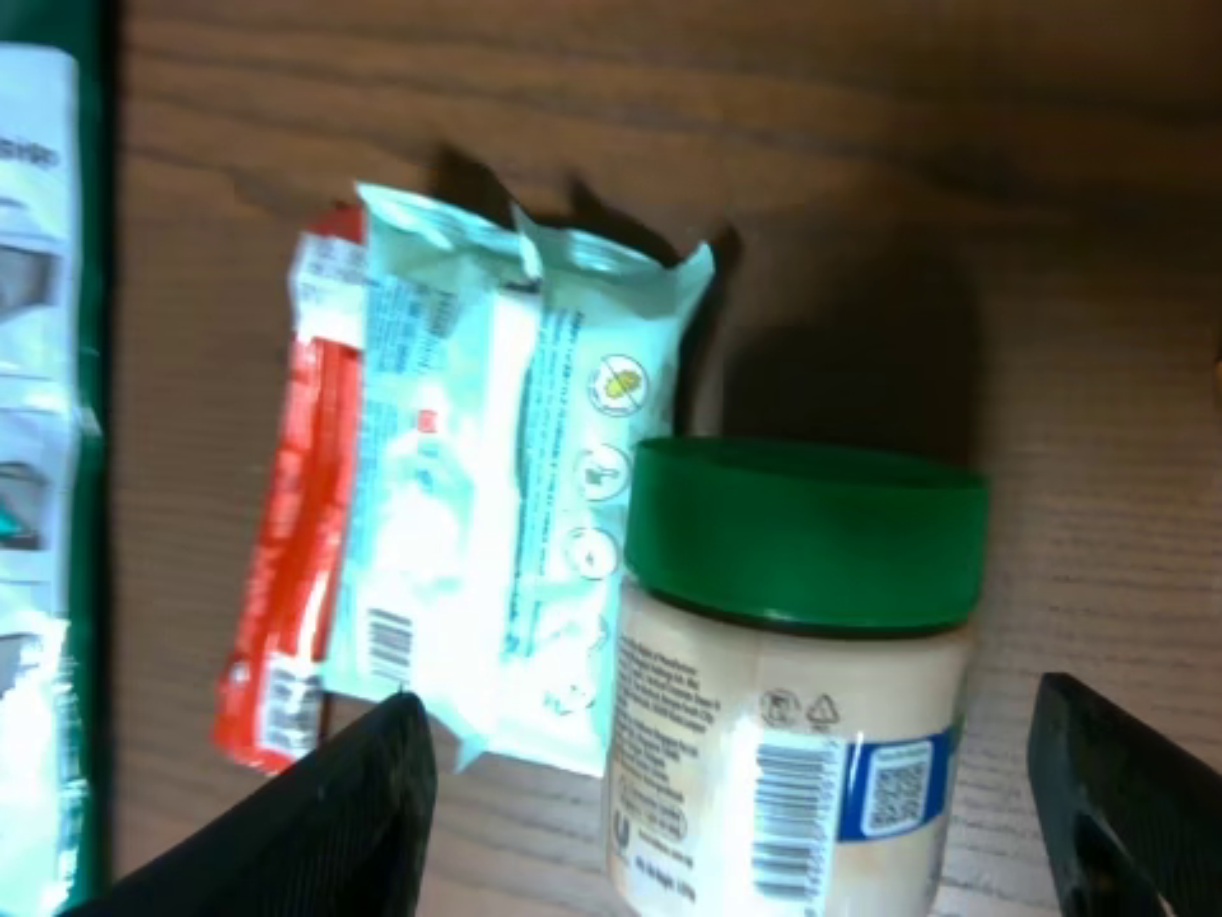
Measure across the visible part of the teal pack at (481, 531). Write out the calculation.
Real size: about 11.8 cm
Edges: (446, 721), (537, 228)
Apparent size = sqrt((537 - 446)^2 + (721 - 228)^2) = 501 px
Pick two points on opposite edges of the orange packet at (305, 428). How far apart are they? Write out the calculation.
Real size: about 15.0 cm
Edges: (262, 769), (333, 211)
Apparent size = sqrt((333 - 262)^2 + (769 - 211)^2) = 562 px
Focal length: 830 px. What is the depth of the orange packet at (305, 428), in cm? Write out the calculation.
Distance from the camera = focal length * real size / apparent size = 830 * 15.0 / 562 = 22.2 cm
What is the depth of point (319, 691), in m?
0.22
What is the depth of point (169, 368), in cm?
22.7
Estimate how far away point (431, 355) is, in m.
0.18
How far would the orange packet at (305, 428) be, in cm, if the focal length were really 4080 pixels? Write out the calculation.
Distance from the camera = focal length * real size / apparent size = 4080 * 15.0 / 562 = 108.9 cm
